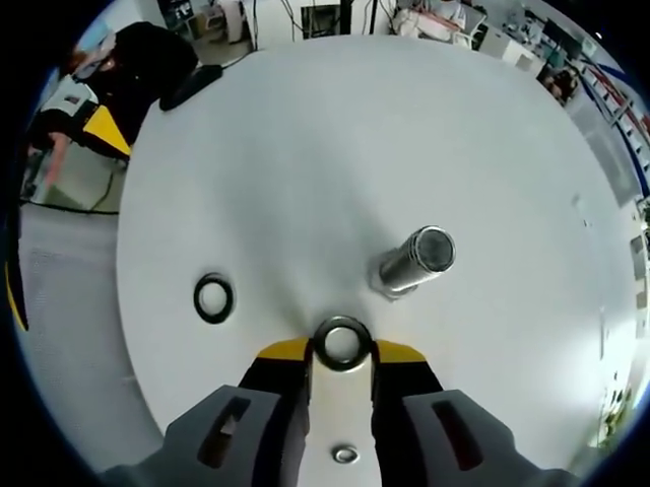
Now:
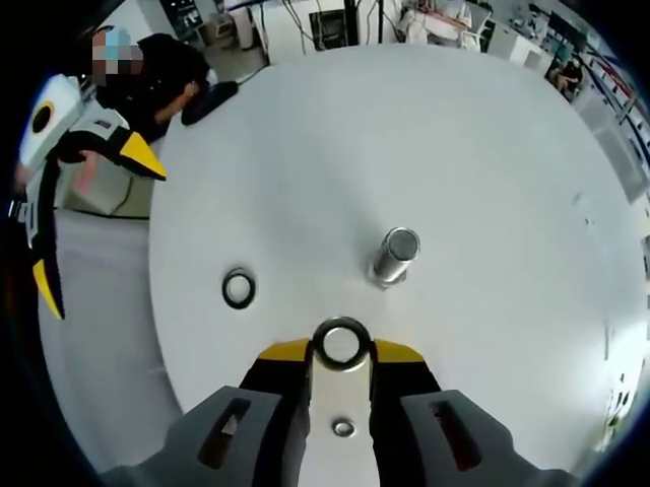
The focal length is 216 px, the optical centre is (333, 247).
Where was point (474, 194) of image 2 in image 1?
[480, 193]
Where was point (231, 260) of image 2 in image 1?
[206, 262]
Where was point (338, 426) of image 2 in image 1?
[339, 453]
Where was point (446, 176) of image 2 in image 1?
[450, 171]
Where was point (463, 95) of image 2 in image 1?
[462, 92]
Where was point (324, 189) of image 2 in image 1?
[315, 180]
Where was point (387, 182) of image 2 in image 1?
[388, 174]
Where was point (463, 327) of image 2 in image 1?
[471, 337]
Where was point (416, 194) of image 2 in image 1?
[420, 189]
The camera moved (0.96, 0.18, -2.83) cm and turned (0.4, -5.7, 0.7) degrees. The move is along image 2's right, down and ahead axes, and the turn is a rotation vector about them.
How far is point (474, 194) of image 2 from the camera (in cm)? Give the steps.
Same point in image 1: (480, 193)
Lens distortion: too large to triangulate
Depth ≈ 17.3 cm
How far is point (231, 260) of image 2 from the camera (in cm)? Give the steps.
Same point in image 1: (206, 262)
Lens distortion: too large to triangulate
Depth ≈ 17.8 cm
